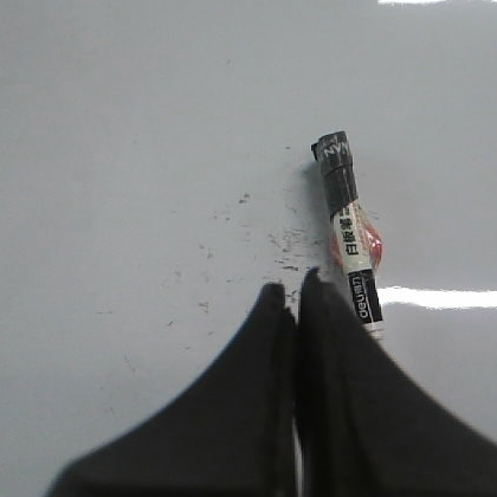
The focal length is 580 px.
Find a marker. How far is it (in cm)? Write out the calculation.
Pixel: (357, 241)
Edge pixels: (324, 137), (383, 328)
Apparent size = sqrt((383 - 324)**2 + (328 - 137)**2) = 200 px
Real size ~ 11.0 cm
Distance from the camera = focal length * real size / apparent size = 580 * 11.0 / 200 = 31.9 cm
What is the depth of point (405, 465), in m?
0.06
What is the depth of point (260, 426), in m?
0.07
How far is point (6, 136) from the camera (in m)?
0.36
